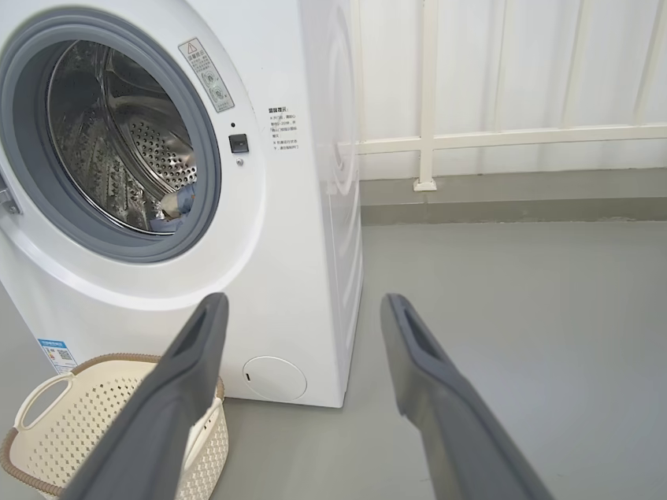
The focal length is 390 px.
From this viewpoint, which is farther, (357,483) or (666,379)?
(666,379)

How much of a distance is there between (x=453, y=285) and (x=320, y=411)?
0.456 m

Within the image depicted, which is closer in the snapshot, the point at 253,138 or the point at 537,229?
the point at 253,138

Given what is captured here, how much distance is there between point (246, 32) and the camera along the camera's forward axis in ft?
1.228

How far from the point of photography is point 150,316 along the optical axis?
0.597 metres

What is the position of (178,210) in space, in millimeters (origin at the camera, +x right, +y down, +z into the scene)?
(-288, -73, 693)

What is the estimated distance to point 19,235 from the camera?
0.565 m

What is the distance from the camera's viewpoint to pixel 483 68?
1.134 m

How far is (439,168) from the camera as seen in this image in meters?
1.350

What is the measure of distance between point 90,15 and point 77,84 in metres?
0.374

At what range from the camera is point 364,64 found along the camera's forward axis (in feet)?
3.754

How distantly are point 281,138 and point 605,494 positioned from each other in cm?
59.7

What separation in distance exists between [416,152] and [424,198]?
179 millimetres

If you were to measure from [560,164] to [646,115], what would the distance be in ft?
0.823

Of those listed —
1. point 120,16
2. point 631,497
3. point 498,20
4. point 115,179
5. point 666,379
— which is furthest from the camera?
point 498,20

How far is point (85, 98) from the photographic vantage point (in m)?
0.721

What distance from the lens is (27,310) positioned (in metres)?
0.634

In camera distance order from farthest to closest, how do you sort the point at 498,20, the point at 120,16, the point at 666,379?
the point at 498,20 → the point at 666,379 → the point at 120,16

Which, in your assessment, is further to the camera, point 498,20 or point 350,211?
point 498,20

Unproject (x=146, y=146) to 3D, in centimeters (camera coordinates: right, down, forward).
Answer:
(-43.5, -24.2, 85.6)

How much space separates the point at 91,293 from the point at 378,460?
0.519 meters

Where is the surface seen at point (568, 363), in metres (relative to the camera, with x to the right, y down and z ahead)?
(0.404, 0.196, 0.709)

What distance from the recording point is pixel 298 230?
0.480 m
